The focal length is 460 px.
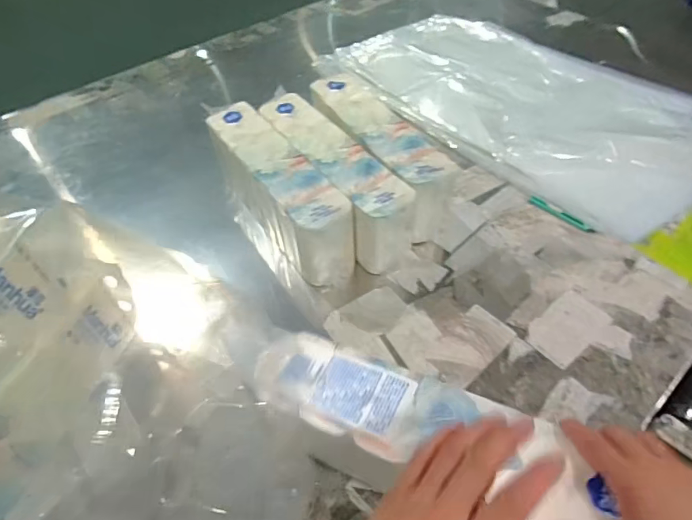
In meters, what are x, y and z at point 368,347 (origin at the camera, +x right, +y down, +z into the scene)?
(0.033, 0.126, 0.660)

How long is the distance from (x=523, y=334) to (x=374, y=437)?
34.8 centimetres

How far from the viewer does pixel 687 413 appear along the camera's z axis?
0.603m

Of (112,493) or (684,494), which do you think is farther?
(112,493)

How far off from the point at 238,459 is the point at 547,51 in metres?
1.231

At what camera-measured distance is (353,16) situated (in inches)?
60.02

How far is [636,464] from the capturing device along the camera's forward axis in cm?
33.6

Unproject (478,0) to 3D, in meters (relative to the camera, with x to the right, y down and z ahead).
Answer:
(0.437, -0.857, 1.512)

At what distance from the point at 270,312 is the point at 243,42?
2.912ft

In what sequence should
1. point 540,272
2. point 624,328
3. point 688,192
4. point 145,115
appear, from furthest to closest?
point 145,115 → point 688,192 → point 540,272 → point 624,328

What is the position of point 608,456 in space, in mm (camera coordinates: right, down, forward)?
(201, 151, 350)

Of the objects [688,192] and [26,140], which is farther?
[26,140]

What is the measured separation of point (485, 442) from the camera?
0.275 meters

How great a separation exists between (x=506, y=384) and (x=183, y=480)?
0.435 m

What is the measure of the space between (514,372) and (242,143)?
573 mm

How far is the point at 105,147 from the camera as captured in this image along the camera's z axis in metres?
1.027

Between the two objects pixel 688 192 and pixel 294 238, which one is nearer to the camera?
pixel 294 238

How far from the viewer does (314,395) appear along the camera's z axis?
0.475 m

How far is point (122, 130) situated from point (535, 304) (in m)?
0.972

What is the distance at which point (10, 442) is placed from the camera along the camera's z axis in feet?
1.734

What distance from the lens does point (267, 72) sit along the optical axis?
1277 millimetres

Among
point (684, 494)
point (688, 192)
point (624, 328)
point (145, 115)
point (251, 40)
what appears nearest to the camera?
point (684, 494)

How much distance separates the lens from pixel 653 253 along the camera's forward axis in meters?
0.775
